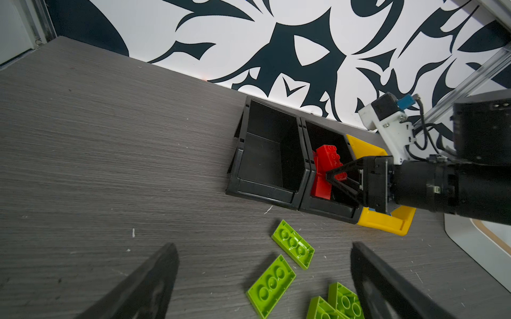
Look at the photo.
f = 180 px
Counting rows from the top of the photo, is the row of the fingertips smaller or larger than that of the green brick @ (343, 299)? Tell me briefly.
The row number is smaller for the fingertips.
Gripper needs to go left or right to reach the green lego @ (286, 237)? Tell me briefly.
The green lego @ (286, 237) is positioned to the gripper's right.
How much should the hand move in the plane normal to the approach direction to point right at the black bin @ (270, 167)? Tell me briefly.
Shift 0.02 metres to the right and 0.10 metres down.
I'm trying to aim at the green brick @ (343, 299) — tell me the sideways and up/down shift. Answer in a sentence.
Pointing the fingers straight at the green brick @ (343, 299) calls for a shift of 0.11 metres to the right and 0.19 metres down.
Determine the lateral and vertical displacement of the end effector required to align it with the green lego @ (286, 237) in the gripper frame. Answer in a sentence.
The gripper should go 0.04 metres to the right and 0.15 metres down.
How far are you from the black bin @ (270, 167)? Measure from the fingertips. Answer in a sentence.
The distance from the fingertips to the black bin @ (270, 167) is 0.27 metres.
